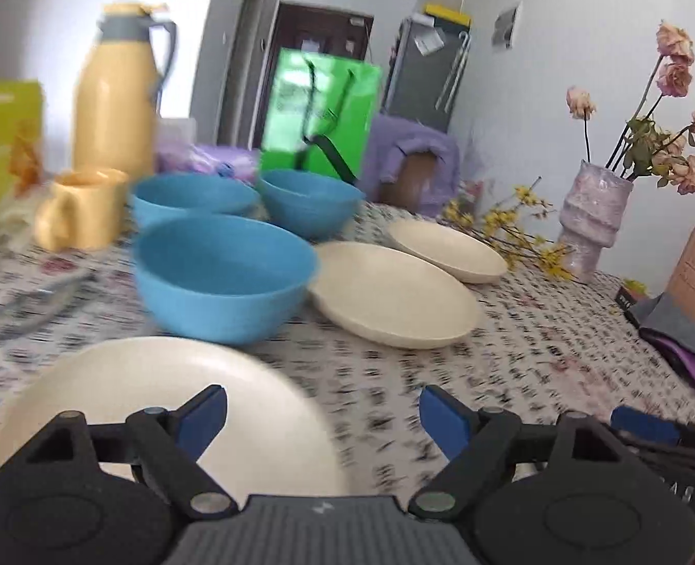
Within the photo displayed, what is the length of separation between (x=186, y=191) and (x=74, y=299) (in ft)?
0.72

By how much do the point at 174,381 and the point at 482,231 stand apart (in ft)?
2.01

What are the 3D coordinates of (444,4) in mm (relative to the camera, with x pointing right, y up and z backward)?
(989, 2734, -2977)

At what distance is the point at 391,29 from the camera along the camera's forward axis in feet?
13.14

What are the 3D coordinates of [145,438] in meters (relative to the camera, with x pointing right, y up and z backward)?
(-0.046, -0.036, -0.075)

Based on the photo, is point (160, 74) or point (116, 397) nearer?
point (116, 397)

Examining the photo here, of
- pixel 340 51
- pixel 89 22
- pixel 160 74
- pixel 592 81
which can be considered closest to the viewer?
pixel 160 74

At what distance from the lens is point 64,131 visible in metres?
2.38

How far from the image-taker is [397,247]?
54.3 cm

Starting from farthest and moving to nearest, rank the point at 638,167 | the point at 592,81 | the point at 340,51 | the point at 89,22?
the point at 340,51 → the point at 89,22 → the point at 592,81 → the point at 638,167

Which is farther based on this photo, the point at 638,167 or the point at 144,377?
the point at 638,167

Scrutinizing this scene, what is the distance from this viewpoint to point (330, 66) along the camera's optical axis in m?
0.56

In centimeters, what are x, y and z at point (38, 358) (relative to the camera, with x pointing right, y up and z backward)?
(-22.8, -5.4, -21.3)

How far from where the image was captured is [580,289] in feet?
2.20

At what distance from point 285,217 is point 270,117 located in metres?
0.23

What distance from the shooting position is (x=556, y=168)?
1.41m

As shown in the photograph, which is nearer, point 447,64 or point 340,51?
point 447,64

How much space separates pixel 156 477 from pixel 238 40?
406.6 centimetres

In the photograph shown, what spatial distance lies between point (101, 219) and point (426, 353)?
0.38 meters

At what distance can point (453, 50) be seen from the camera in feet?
8.74

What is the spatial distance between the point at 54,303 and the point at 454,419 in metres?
0.33

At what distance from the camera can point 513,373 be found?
352 mm

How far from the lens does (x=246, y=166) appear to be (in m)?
0.66
